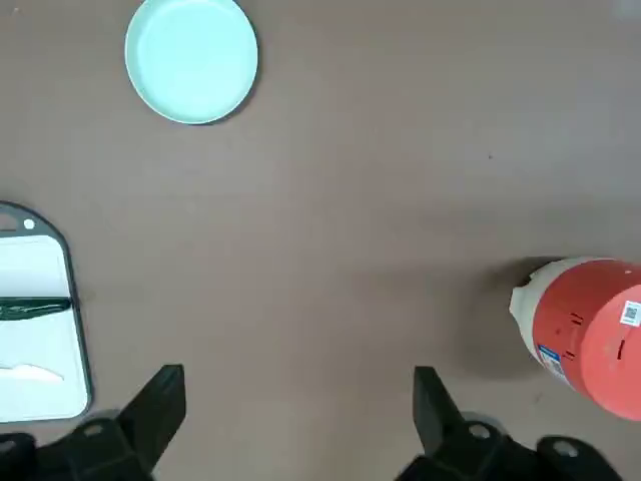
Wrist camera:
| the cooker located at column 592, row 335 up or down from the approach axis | down |
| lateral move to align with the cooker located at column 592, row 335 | 30cm to the right |
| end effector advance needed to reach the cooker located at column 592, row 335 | 27cm |
